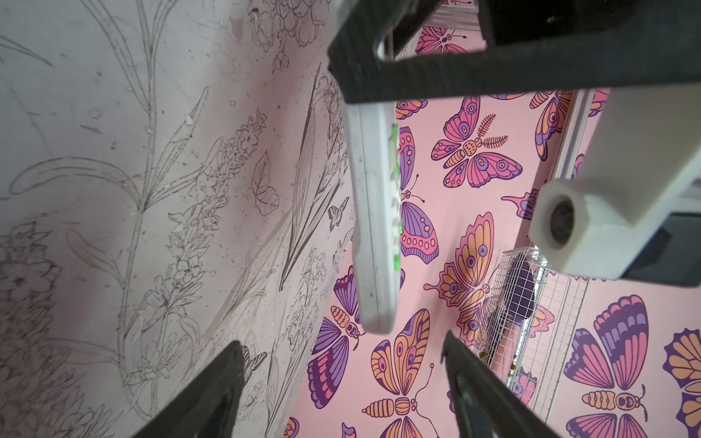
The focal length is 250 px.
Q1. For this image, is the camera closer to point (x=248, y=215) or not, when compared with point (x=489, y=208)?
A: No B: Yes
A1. B: Yes

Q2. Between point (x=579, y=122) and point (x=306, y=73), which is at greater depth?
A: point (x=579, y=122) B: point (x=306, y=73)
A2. A: point (x=579, y=122)

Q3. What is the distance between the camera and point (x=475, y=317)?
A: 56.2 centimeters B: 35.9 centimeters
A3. A: 56.2 centimeters

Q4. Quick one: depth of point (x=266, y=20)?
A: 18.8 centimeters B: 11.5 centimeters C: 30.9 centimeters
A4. A: 18.8 centimeters

